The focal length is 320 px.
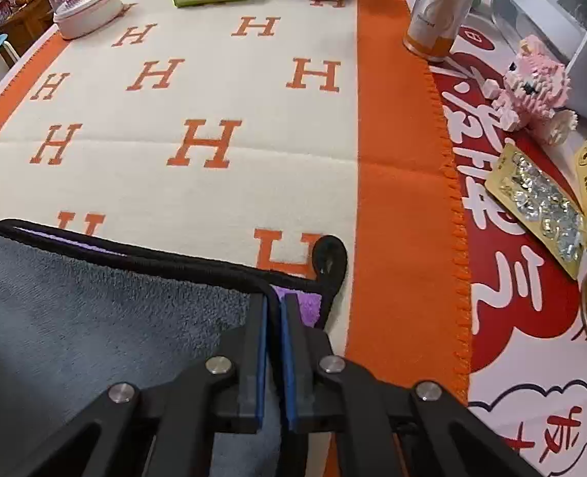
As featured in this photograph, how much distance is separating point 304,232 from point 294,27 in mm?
235

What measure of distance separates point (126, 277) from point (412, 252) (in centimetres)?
16.7

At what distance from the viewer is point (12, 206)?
0.183 metres

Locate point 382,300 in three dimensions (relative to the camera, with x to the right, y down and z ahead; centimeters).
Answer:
(5.0, 3.5, 16.9)

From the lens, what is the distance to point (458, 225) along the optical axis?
0.189 metres

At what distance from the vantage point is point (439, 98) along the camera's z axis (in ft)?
0.786

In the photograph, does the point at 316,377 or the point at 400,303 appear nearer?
the point at 316,377

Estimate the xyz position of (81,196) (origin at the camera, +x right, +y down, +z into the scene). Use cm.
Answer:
(-15.2, -2.9, 18.8)

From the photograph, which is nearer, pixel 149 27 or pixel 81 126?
pixel 81 126

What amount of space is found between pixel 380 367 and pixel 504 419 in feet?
0.322

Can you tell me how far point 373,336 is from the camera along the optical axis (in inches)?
6.32

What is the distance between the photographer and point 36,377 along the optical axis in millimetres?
129

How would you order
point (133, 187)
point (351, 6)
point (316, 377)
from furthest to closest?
point (351, 6) > point (133, 187) > point (316, 377)

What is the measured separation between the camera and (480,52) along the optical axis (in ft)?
0.948

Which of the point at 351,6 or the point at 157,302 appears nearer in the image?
the point at 157,302

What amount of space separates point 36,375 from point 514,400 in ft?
0.977

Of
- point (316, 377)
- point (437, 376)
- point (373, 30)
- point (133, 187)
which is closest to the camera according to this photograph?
point (316, 377)

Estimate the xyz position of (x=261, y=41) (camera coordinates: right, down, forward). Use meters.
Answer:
(-0.028, -0.192, 0.263)

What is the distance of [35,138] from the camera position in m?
0.212

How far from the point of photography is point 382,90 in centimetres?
23.8

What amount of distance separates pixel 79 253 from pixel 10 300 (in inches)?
2.89

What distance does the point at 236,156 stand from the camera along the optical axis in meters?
0.204

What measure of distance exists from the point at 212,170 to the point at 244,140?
1.27 inches
